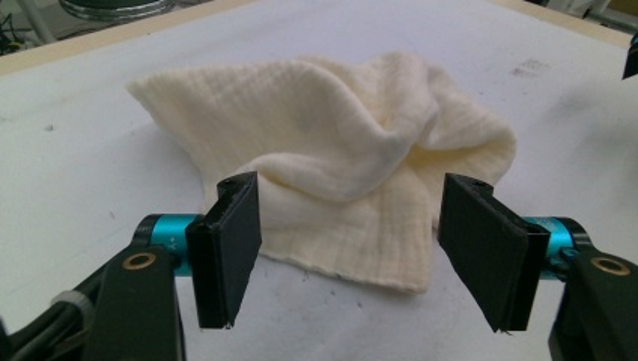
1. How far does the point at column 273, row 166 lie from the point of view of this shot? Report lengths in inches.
About 6.4 inches.
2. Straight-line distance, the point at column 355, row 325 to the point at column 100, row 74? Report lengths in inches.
Somewhere around 11.3 inches.
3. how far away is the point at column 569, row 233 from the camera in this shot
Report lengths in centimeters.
I'd say 7.5 centimeters.
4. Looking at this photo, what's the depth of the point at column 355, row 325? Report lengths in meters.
It's about 0.154 meters away.
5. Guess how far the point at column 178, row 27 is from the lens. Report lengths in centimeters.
The point at column 178, row 27 sits about 34.2 centimeters away.
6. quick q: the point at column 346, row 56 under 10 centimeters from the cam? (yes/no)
no
